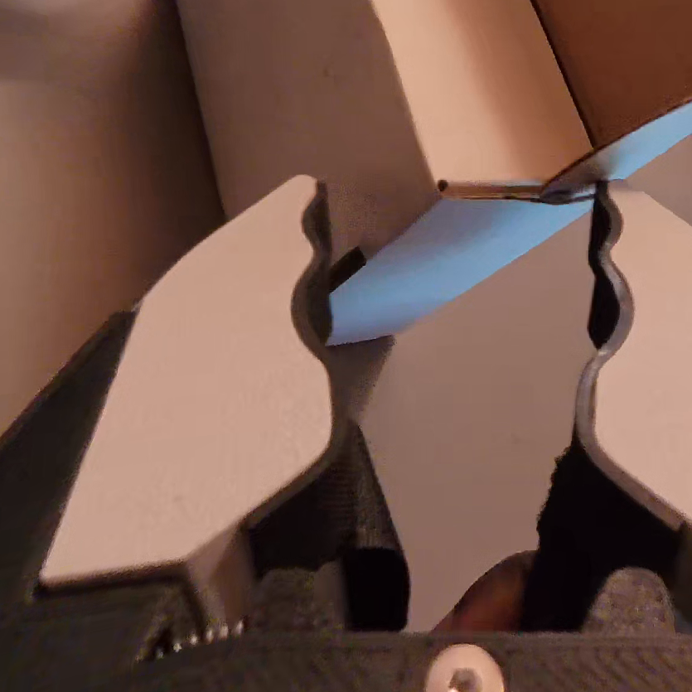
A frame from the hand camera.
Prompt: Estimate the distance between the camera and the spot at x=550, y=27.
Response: about 15.0 cm

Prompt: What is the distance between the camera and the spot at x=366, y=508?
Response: about 21.1 cm

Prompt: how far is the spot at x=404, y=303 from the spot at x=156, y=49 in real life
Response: about 12.4 cm

